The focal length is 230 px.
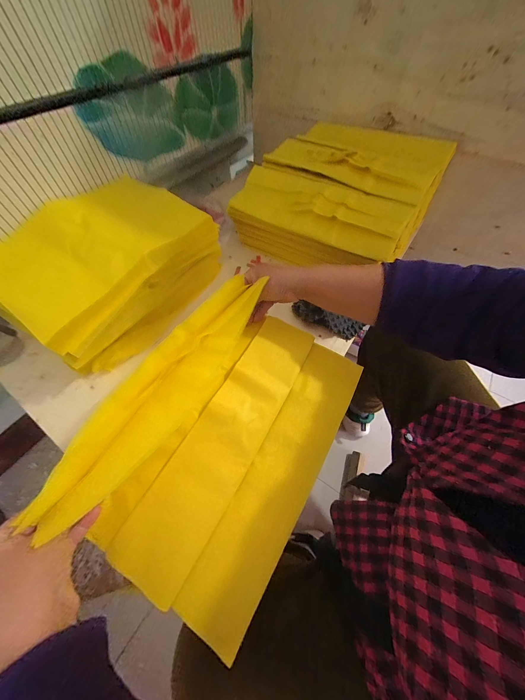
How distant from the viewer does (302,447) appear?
0.300 m

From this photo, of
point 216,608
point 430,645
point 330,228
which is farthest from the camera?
point 330,228

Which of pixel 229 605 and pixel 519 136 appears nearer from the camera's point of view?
pixel 229 605

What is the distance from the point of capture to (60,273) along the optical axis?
0.375 meters

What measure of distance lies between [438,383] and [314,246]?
0.364 m

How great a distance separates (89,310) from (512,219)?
101.6cm

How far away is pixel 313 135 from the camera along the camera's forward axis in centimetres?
58.4

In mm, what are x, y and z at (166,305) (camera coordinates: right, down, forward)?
(-200, -93, 478)

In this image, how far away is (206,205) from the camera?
0.673 metres

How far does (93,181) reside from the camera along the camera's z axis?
502 millimetres

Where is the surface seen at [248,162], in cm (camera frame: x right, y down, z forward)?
(-5.7, -74.5, 91.8)

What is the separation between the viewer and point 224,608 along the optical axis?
231 mm

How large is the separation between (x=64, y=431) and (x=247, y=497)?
0.333m

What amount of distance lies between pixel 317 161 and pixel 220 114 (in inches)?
17.87

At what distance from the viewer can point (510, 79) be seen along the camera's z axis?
48.4 cm

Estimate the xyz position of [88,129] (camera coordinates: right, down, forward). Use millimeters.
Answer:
(-348, -440, 460)

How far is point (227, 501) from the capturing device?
271mm

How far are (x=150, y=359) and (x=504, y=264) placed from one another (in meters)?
0.987

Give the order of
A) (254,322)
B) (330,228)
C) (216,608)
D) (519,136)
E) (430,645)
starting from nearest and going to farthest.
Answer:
1. (430,645)
2. (216,608)
3. (254,322)
4. (330,228)
5. (519,136)

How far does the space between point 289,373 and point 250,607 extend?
0.255 metres

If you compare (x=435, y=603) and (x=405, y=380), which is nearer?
(x=435, y=603)

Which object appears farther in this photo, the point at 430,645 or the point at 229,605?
the point at 229,605

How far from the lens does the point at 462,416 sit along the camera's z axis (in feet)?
1.180
